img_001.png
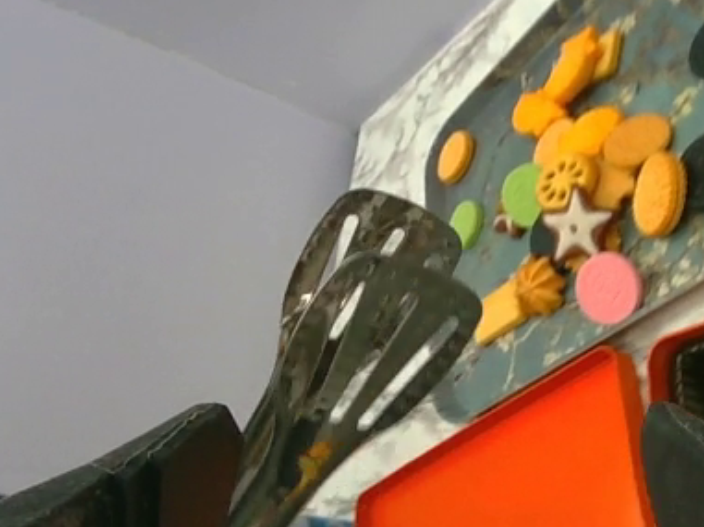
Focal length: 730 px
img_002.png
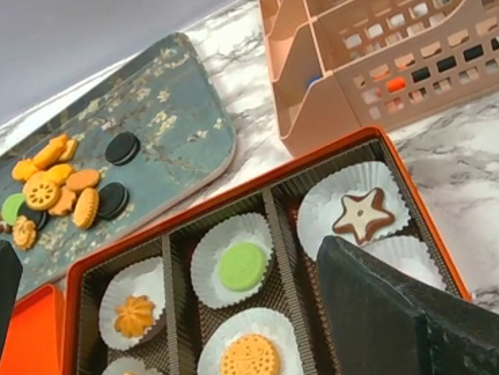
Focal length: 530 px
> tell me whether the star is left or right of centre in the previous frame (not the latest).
Right
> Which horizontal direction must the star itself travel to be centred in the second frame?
Left
